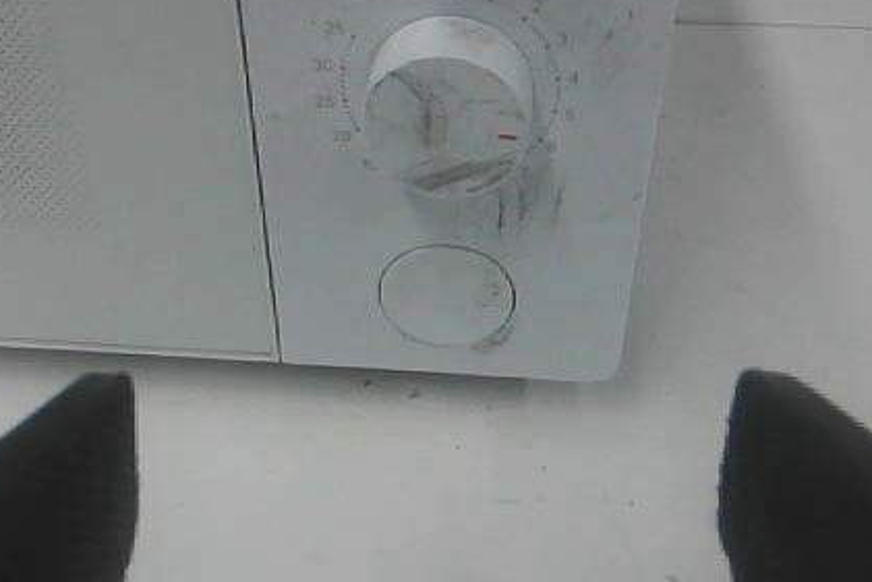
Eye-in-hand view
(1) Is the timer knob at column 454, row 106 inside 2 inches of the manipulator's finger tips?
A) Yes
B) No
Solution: B
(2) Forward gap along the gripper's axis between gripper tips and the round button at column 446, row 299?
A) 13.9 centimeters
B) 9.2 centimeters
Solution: A
